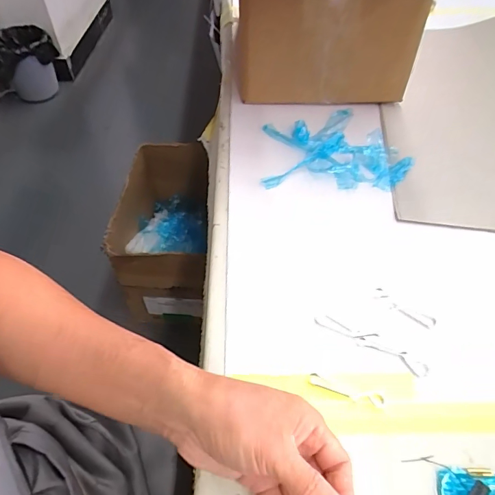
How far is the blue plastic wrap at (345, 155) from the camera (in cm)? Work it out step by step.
Edge pixels: (263, 179), (400, 182)
Real size ≈ 18.9 cm
Size in the image = sqrt((400 - 263)^2 + (182 - 179)^2) = 137 px
Focal length ≈ 400 px
Depth = focal length * real size / size in the image = 400 * 18.9 / 137 = 55.2 cm
